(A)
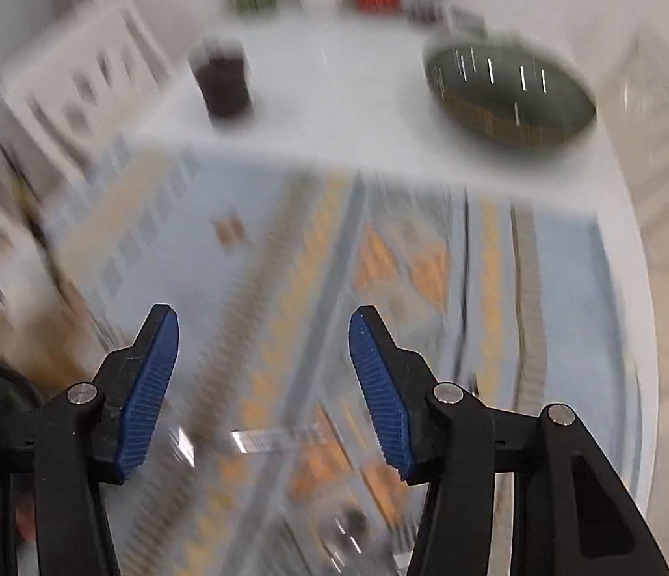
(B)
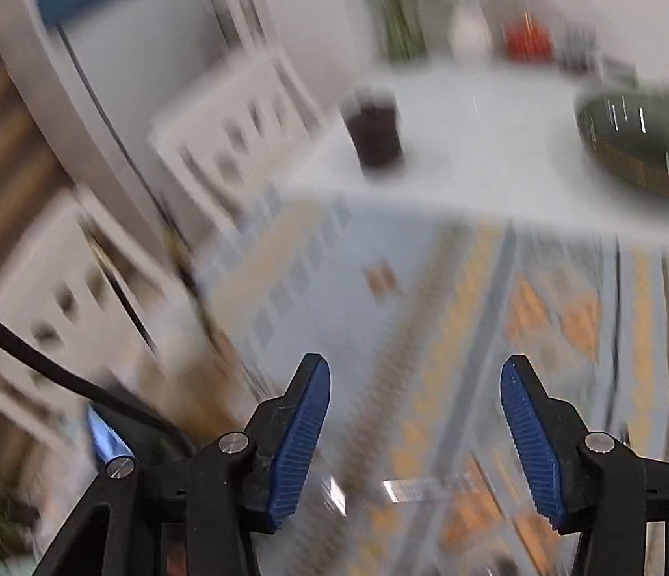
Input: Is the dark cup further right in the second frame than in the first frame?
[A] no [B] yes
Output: B
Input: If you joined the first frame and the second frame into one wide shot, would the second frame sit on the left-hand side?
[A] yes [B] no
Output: A
